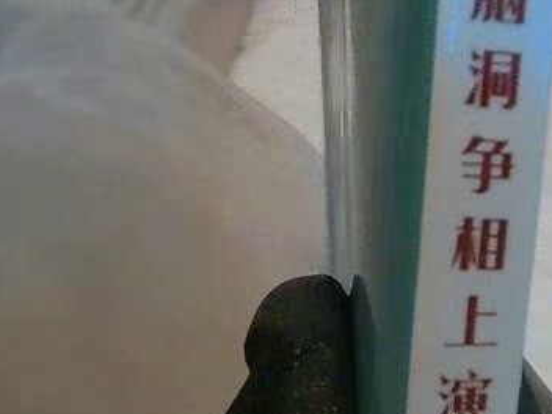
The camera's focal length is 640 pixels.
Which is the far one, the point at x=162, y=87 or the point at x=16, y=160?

The point at x=162, y=87.

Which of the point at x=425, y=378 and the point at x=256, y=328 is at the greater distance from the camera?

The point at x=256, y=328.

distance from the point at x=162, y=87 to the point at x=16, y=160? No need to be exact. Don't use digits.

Eighty millimetres.

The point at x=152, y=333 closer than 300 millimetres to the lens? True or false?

True.

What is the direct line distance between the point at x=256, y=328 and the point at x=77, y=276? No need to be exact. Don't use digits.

Ninety-two millimetres.

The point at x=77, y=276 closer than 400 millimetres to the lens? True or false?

True.

